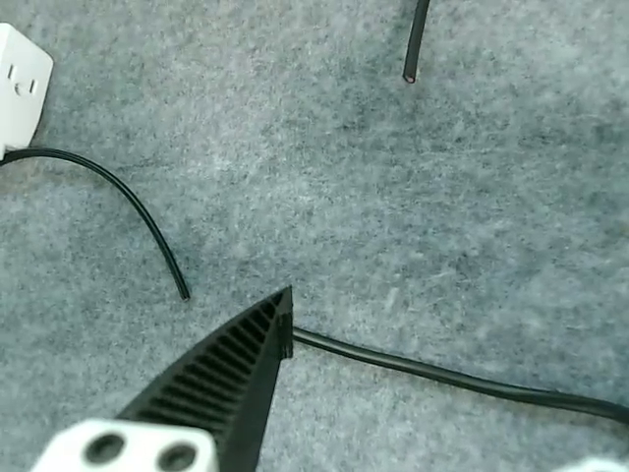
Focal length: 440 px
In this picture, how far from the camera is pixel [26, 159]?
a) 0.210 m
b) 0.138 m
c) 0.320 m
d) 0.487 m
a) 0.210 m
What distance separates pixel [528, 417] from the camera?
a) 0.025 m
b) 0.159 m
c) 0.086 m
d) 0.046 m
b) 0.159 m
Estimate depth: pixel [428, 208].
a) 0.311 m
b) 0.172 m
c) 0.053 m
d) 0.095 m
b) 0.172 m
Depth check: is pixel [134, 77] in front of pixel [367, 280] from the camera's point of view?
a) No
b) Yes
a) No
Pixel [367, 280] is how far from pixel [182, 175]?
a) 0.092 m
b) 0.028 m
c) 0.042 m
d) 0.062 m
a) 0.092 m
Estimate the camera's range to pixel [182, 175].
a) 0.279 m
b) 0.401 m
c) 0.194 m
c) 0.194 m
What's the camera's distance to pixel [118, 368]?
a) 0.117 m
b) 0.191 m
b) 0.191 m
